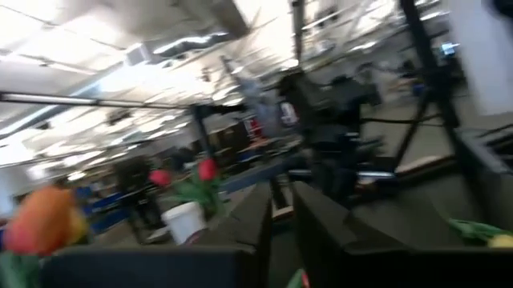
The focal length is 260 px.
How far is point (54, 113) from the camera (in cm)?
400.8
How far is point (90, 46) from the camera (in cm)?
328.6
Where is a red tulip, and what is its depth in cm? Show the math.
Location: (207, 170)
Edge pixels: (207, 159), (207, 180)
Size in pixels = 180 − 159 = 21 px
Physical size ≈ 4.4 cm
Distance from the camera = focal length × physical size / size in pixels = 260 × 4.4 / 21 = 54.5 cm
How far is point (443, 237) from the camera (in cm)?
45.2
